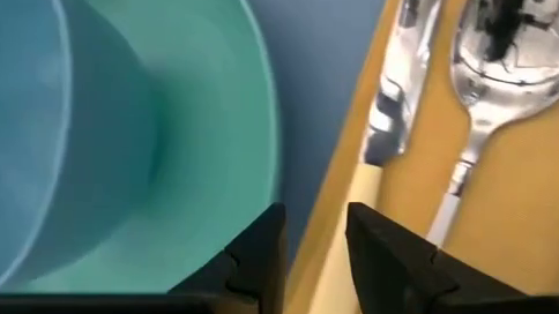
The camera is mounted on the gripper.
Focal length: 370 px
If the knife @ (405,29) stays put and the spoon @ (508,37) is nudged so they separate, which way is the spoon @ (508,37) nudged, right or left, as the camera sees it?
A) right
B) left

A)

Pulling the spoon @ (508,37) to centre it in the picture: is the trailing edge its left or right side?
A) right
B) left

A)

